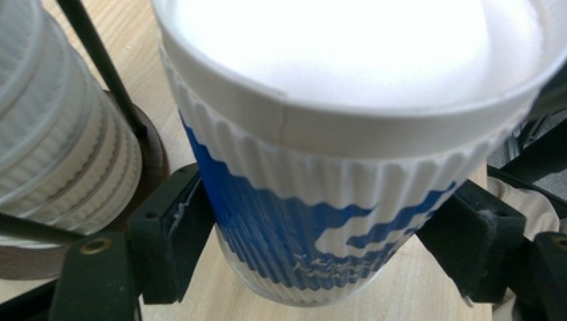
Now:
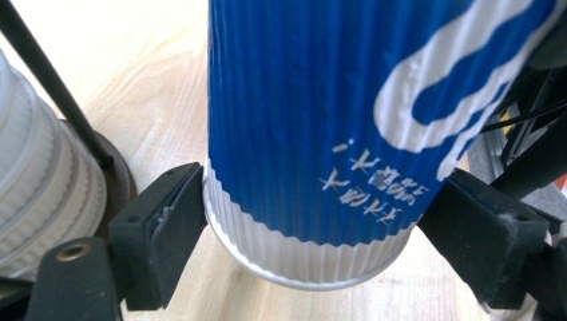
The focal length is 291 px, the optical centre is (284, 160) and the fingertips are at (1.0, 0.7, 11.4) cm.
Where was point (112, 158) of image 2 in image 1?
[146, 127]
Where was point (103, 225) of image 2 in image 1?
[137, 194]
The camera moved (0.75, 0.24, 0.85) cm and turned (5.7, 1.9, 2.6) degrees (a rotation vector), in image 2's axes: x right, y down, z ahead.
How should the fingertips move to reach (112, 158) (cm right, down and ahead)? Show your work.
Same point in image 1: (146, 127)
Lens distortion: small
Without the rotation = (146, 127) rotated by (-5.7, -1.9, -2.6) degrees = (134, 162)
Shift in x = 134 − 112 = 22 px
Pixels from centre = 134 − 284 = -150 px
Depth = (focal length × move right − pixels from centre × move ahead) / shift = (291 × 0.75 − (-150) × 0.85) / 22 = (218.25 − (-127.5)) / 22 = 345.75 / 22 = 15.7 cm
Right of the camera = (x − centre x) × depth / focal length = (112 − 284) × 15.7 / 291 = -9.3 cm
Down from the camera = (y − centre y) × depth / focal length = (158 − 160) × 15.7 / 291 = -0.1 cm
From the fingertips = (right, down, depth) − fingertips = (-9.3, -0.1, 15.7) − (1.0, 0.7, 11.4) = (-10.3, -0.8, 4.3) cm
If I closed now, would that point be between the fingertips? no
